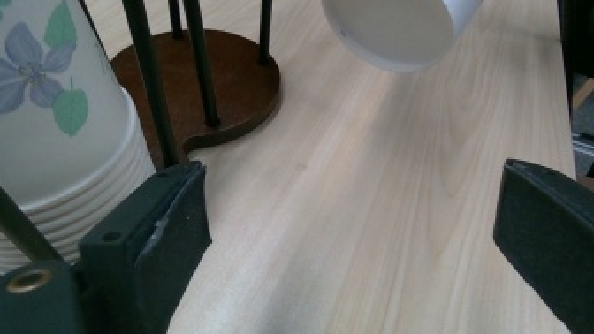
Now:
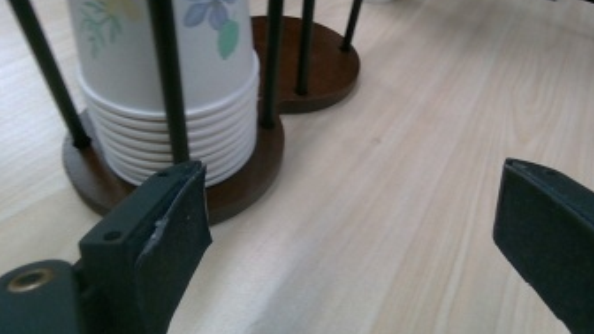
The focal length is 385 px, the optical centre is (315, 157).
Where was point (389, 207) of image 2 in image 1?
[317, 247]
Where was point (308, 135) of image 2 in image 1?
[225, 171]
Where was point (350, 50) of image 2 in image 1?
[269, 61]
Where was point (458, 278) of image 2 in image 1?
[395, 321]
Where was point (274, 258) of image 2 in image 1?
out of view
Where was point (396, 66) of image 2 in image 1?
[323, 71]
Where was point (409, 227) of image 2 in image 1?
[339, 267]
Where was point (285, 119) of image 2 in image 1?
[198, 155]
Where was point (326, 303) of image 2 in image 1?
out of view
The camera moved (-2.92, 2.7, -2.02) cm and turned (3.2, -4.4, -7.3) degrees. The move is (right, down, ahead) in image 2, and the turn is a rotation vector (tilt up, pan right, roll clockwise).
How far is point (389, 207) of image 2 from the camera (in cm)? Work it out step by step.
Match in image 1: (317, 247)
Lens distortion: small
Without the rotation = (317, 247) rotated by (-3.2, 4.4, 7.3) degrees = (334, 272)
Shift in y = 272 - 207 = 65 px
Pixels from centre = 272 - 157 = 115 px
Depth = (focal length * move down - pixels from centre * move ahead) / shift = (385 * 2.7 - 115 * (-2.02)) / 65 = (1039.5 - (-232.3)) / 65 = 1271.8 / 65 = 19.6 cm
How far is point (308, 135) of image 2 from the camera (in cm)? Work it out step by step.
Match in image 1: (225, 171)
Lens distortion: small
Without the rotation = (225, 171) rotated by (-3.2, 4.4, 7.3) degrees = (253, 183)
Shift in x = 253 - 308 = -55 px
Pixels from centre = 253 - 315 = -62 px
Depth = (focal length * move right - pixels from centre * move ahead) / shift = (385 * (-2.92) - (-62) * (-2.02)) / (-55) = (-1124.2 - 125.24) / (-55) = -1249.44 / (-55) = 22.7 cm
